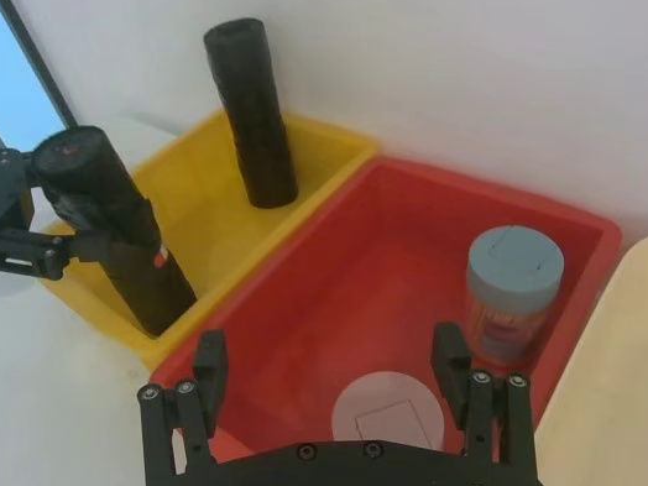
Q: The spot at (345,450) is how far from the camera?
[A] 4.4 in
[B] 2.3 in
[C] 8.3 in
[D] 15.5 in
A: [A] 4.4 in
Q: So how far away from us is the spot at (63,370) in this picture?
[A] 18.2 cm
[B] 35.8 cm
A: [B] 35.8 cm
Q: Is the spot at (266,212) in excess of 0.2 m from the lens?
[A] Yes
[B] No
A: [A] Yes
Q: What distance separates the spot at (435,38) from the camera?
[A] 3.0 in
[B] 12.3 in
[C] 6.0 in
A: [B] 12.3 in
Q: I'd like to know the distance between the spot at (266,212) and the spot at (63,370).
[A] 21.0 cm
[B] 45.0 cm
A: [A] 21.0 cm
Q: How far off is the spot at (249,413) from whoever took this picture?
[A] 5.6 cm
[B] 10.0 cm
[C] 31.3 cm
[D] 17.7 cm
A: [C] 31.3 cm
